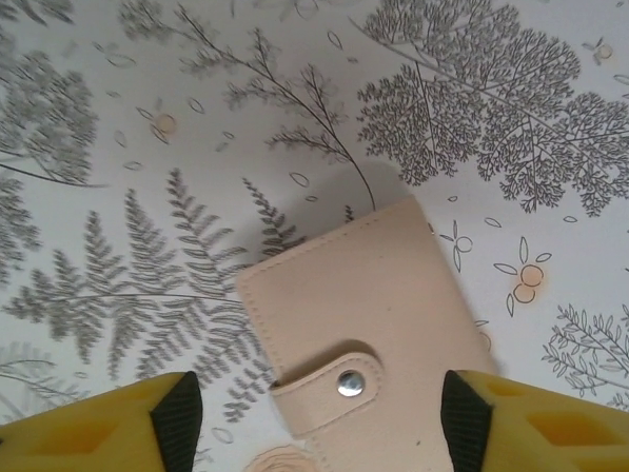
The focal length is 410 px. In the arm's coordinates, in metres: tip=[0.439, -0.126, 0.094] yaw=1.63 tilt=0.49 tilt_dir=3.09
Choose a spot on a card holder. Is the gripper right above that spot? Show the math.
Card holder: at (372, 313)
Where the gripper would land: (311, 339)
Error right in the picture ~ 0.023 m
Error up in the picture ~ 0.009 m
Picture right, in the arm's axes = (cos(yaw), sin(yaw)) = (cos(1.63), sin(1.63)) = (-0.059, 0.998)
Picture up, in the arm's axes = (-sin(yaw), cos(yaw)) = (-0.998, -0.059)
Move = error right * picture right + error up * picture up = 0.023 * (-0.059, 0.998) + 0.009 * (-0.998, -0.059) = (-0.010, 0.022) m
New position = tip + move = (0.439, -0.126) + (-0.010, 0.022) = (0.429, -0.104) m
Length of the move = sqrt((-0.010)**2 + 0.022**2) = 0.024 m
Lined up (within 0.02 m)? 0.024 >= 0.02, so no
